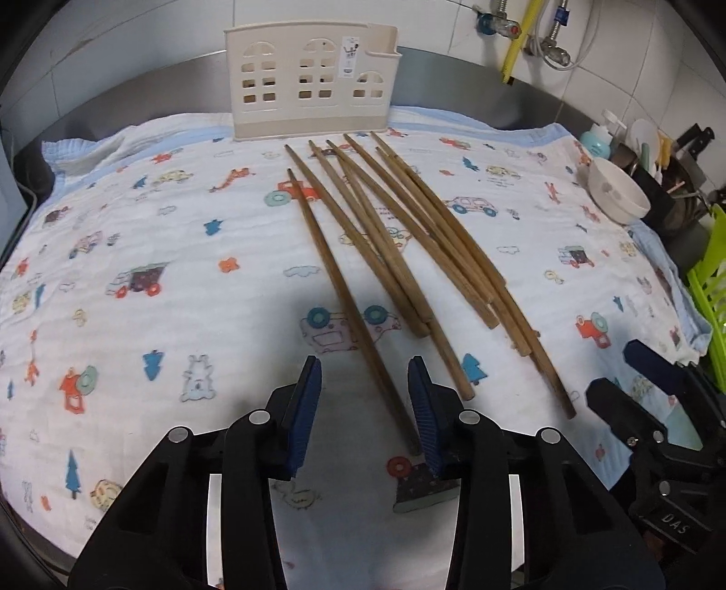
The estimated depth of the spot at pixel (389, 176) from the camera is 236 mm.
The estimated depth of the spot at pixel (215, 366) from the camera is 129 mm.
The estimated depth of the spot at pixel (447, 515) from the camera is 98 mm.
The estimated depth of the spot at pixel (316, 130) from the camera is 285 mm.
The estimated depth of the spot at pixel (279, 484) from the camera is 101 mm.
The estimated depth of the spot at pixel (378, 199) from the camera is 220 mm.
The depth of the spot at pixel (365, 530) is 92 mm.
